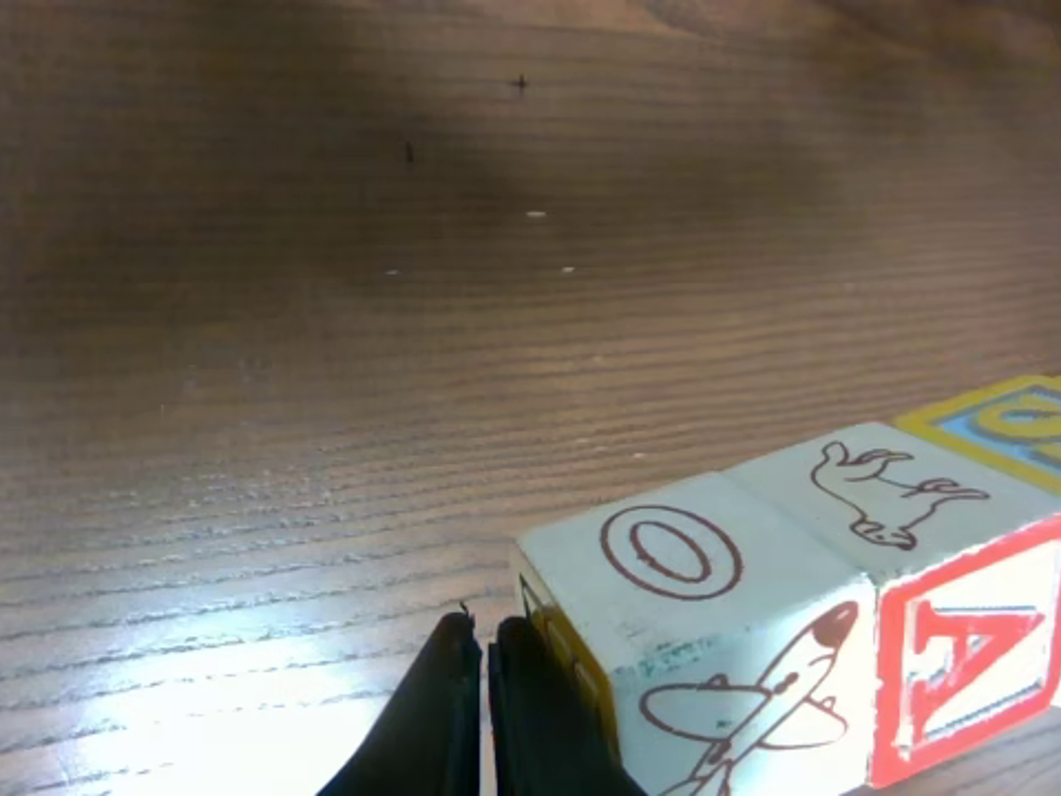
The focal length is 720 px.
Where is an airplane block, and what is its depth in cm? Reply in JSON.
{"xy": [701, 615], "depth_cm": 7.8}
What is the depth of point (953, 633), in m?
0.086
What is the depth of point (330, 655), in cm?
18.1
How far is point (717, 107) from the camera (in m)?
0.220
